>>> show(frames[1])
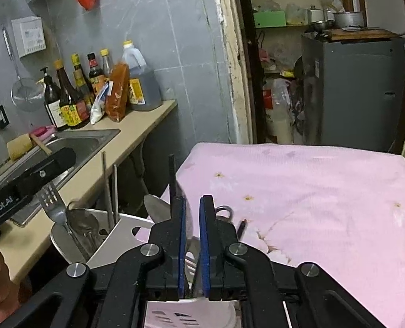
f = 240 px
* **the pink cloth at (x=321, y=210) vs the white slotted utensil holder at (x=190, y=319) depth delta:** 157 millimetres
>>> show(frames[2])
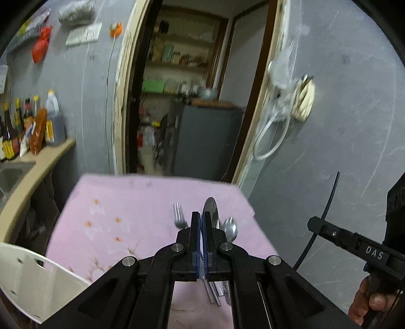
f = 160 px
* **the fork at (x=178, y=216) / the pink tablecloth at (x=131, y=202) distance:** 112 millimetres
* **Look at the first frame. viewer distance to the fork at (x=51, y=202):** 200 millimetres
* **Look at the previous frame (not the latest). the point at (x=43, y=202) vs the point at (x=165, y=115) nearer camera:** The point at (x=43, y=202)
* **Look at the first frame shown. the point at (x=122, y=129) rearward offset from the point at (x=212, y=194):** 295 millimetres
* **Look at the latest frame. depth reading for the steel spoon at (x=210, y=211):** 132 millimetres
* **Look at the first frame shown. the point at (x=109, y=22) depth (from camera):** 703 millimetres
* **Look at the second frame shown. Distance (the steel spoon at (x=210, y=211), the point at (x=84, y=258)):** 250 millimetres
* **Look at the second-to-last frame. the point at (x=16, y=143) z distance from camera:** 643 millimetres
